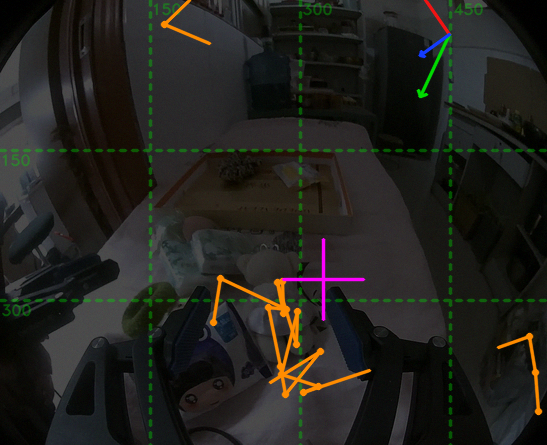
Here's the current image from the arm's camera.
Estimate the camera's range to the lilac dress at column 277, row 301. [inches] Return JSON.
{"estimate_in": 6.9}
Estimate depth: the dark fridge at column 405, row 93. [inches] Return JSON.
{"estimate_in": 57.5}
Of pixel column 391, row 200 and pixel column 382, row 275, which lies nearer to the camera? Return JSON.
{"estimate": "pixel column 382, row 275"}
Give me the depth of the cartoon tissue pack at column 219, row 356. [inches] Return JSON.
{"estimate_in": 5.2}
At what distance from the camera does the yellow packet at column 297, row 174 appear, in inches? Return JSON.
{"estimate_in": 14.3}
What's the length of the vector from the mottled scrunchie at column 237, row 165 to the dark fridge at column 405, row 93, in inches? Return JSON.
{"estimate_in": 87.4}
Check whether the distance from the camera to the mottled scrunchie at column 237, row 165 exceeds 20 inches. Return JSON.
{"estimate": false}
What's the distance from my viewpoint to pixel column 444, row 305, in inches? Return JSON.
{"estimate_in": 26.2}
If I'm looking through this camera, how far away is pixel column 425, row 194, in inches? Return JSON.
{"estimate_in": 51.9}
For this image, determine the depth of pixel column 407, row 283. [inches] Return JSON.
{"estimate_in": 8.2}
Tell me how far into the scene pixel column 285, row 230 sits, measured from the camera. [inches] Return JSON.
{"estimate_in": 11.3}
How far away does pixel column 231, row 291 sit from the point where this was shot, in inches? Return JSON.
{"estimate_in": 8.7}
